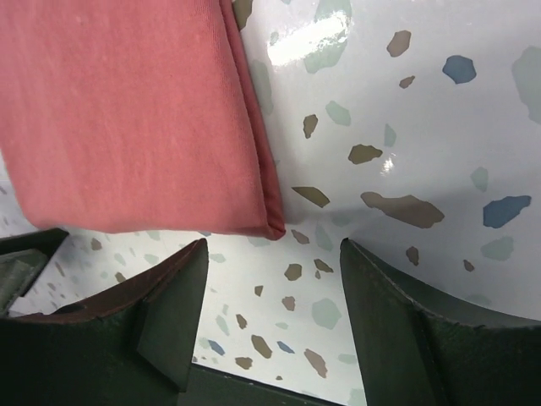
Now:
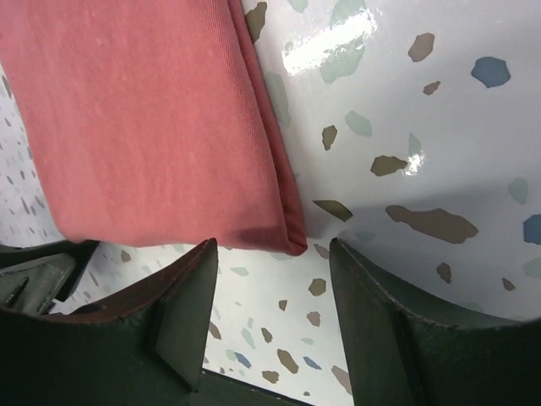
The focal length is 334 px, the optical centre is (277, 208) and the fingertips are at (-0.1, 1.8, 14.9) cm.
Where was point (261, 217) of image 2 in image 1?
[242, 202]
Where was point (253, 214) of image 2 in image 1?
[234, 199]
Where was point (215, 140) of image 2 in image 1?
[198, 125]
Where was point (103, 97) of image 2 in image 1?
[80, 78]
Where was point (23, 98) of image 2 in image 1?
out of view
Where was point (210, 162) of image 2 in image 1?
[193, 147]
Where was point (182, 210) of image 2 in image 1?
[161, 194]
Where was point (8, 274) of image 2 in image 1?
out of view
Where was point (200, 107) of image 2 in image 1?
[184, 92]
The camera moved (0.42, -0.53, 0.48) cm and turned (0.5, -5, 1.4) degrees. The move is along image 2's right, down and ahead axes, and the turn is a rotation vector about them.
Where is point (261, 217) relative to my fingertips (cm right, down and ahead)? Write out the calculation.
In image 1: (242, 202)
Lens distortion: small
With the camera's turn undone = (242, 202) rotated by (-0.5, 5, -1.4) degrees = (271, 205)
Shift in y = 205 - 217 = -12 px
Pixels from centre = 205 - 208 = -3 px
Depth = (focal length × move down - pixels from centre × move ahead) / shift = (334 × (-0.53) - (-3) × 0.48) / (-12) = (-177.02 - (-1.44)) / (-12) = -175.58 / (-12) = 14.6 cm
Right of the camera = (x - centre x) × depth / focal length = (261 - 277) × 14.6 / 334 = -0.7 cm
Down from the camera = (y - centre y) × depth / focal length = (217 - 208) × 14.6 / 334 = 0.4 cm
Offset = (right, down, depth) - fingertips = (-0.7, 0.4, 14.6) - (-0.1, 1.8, 14.9) = (-0.6, -1.4, -0.3) cm
Between the fingers? maybe
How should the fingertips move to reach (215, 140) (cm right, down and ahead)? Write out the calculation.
In image 1: (198, 125)
Lens distortion: small
With the camera's turn undone = (198, 125) rotated by (-0.5, 5, -1.4) degrees = (226, 131)
Shift in x = 226 - 215 = 11 px
Pixels from centre = 226 - 277 = -51 px
Depth = (focal length × move right - pixels from centre × move ahead) / shift = (334 × 0.42 - (-51) × 0.48) / 11 = (140.28 - (-24.48)) / 11 = 164.76 / 11 = 15.0 cm
Right of the camera = (x - centre x) × depth / focal length = (215 - 277) × 15.0 / 334 = -2.8 cm
Down from the camera = (y - centre y) × depth / focal length = (140 - 208) × 15.0 / 334 = -3.1 cm
Offset = (right, down, depth) - fingertips = (-2.8, -3.1, 15.0) - (-0.1, 1.8, 14.9) = (-2.7, -4.9, 0.1) cm
Between the fingers? no
